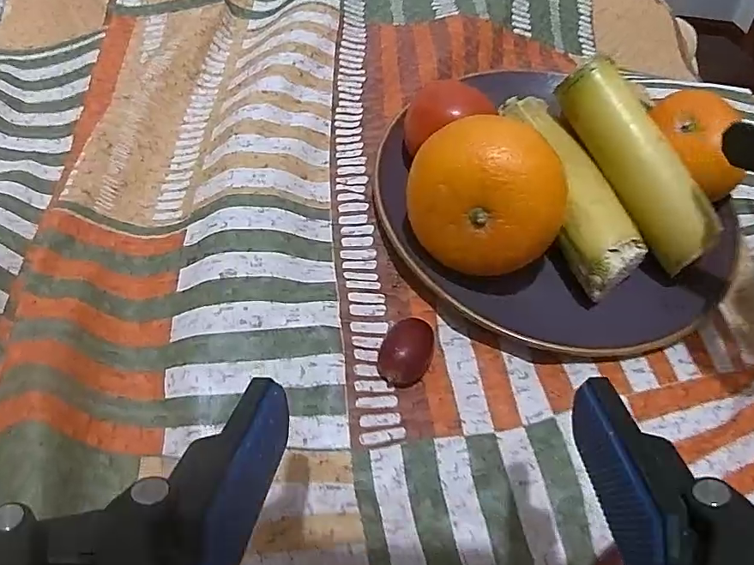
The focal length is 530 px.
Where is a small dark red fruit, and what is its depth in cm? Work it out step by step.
Location: (405, 352)
Edges: (390, 385), (423, 320)
Size in pixels = sqrt((423 - 390)**2 + (385 - 320)**2) = 73 px
Physical size ~ 2.9 cm
Depth = focal length * physical size / size in pixels = 530 * 2.9 / 73 = 21.1 cm
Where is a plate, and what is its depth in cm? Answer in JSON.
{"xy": [604, 316], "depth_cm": 22.6}
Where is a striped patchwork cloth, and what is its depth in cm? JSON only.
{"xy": [130, 213], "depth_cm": 23.5}
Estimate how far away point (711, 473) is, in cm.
17.3
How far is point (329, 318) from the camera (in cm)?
20.9
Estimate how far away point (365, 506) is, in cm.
16.4
